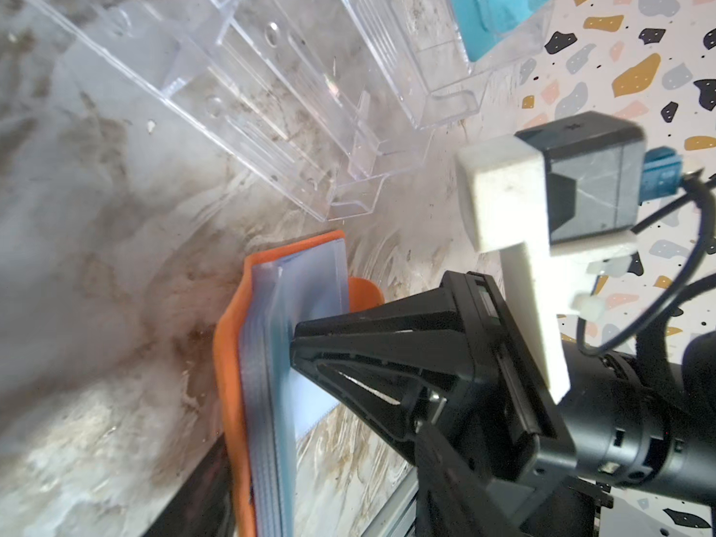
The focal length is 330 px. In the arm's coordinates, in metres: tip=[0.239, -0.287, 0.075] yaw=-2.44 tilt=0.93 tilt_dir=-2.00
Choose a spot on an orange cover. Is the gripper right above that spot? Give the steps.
Orange cover: at (226, 374)
Where the gripper would land: (200, 380)
Gap right in the image ≈ -0.018 m, after correcting for the viewing angle (in raw pixels, the point is right of the landing spot)
Gap up in the image ≈ 0.022 m
Image right, in the arm's axes = (cos(yaw), sin(yaw)) = (cos(-2.44), sin(-2.44)) = (-0.764, -0.645)
Image up, in the arm's axes = (-sin(yaw), cos(yaw)) = (0.645, -0.764)
Move = gap right * image right + gap up * image up = -0.018 * (-0.764, -0.645) + 0.022 * (0.645, -0.764) = (0.028, -0.005) m
New position = tip + move = (0.239, -0.287) + (0.028, -0.005) = (0.267, -0.292) m
Distance to move = sqrt(0.028^2 + (-0.005)^2) = 0.028 m
Lined up (within 0.02 m)? 0.028 >= 0.02, so no
